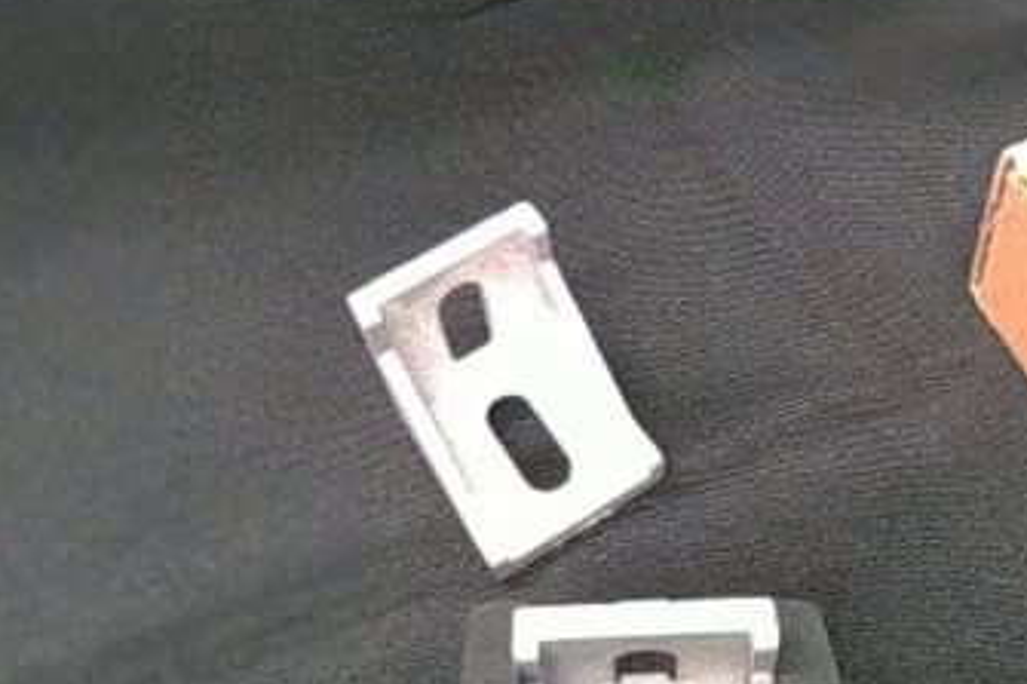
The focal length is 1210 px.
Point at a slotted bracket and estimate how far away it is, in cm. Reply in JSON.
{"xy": [498, 388], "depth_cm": 22.5}
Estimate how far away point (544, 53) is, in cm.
28.8
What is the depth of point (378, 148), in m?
0.275
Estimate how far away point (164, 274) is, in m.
0.259
